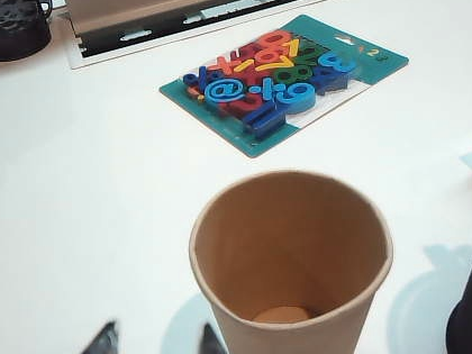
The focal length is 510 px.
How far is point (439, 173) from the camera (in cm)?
33.5
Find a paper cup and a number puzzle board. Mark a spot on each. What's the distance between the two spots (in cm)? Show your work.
Paper cup: at (291, 247), depth ~ 24.1 cm
Number puzzle board: at (266, 88), depth ~ 41.2 cm
Offset across the image ~ 9.3 cm
Depth offset = 41.2 - 24.1 = 17.1 cm
Straight-line distance = sqrt(offset across the image**2 + depth offset**2) = sqrt(9.3**2 + 17.1**2) = 19.5 cm
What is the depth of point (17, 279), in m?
0.310
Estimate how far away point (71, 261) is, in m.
0.315
